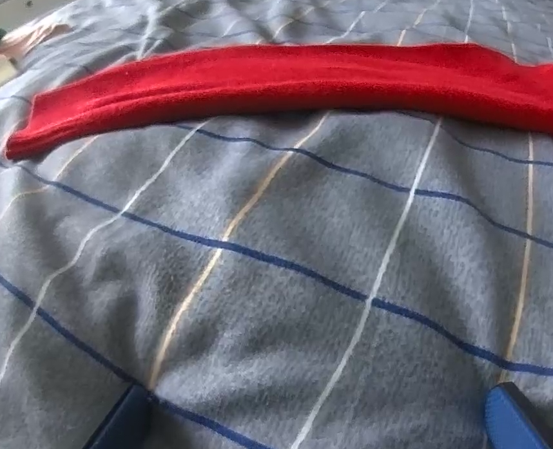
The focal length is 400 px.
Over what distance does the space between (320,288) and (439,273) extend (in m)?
0.037

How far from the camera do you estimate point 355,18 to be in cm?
32.6

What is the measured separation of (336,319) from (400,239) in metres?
0.037

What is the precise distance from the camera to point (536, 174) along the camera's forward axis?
5.89 inches

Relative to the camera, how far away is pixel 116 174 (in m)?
0.158

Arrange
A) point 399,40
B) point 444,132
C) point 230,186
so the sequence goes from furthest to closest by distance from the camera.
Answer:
point 399,40
point 444,132
point 230,186

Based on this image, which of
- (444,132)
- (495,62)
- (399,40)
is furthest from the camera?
(399,40)

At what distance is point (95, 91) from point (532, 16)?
650 millimetres

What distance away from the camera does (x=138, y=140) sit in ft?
0.573

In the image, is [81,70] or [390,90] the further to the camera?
[81,70]

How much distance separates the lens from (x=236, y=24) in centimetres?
31.8

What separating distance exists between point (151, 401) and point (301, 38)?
275 mm

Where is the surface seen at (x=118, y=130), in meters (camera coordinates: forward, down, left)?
(0.187, -0.049, 0.080)

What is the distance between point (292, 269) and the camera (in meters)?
0.117

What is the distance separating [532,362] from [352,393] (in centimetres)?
5.2

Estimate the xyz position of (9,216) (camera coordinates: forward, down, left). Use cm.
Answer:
(14.1, -0.7, 11.3)

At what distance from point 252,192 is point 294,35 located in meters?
0.206

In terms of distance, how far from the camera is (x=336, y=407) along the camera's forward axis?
0.087 m

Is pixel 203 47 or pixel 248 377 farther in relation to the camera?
pixel 203 47

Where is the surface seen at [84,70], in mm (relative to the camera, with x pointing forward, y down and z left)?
(259, -119, 145)

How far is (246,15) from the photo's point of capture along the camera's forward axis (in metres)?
0.342

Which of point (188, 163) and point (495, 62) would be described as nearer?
point (188, 163)

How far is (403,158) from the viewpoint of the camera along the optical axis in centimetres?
15.2
